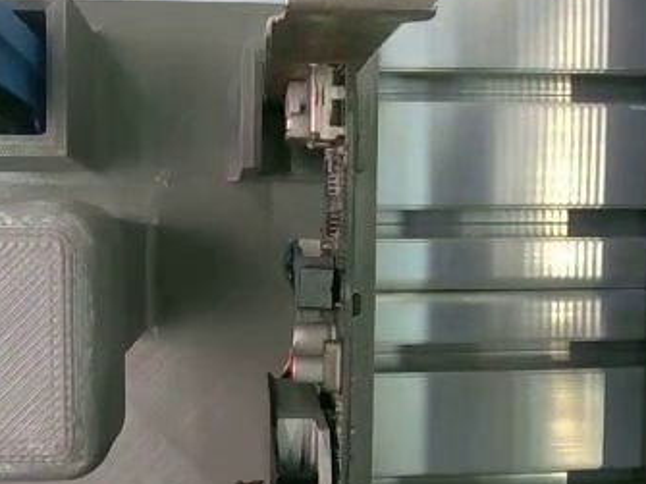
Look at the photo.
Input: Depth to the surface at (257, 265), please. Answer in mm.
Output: 214
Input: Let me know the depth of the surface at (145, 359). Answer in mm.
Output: 210
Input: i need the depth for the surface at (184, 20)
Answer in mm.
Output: 211
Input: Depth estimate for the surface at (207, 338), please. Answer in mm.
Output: 212
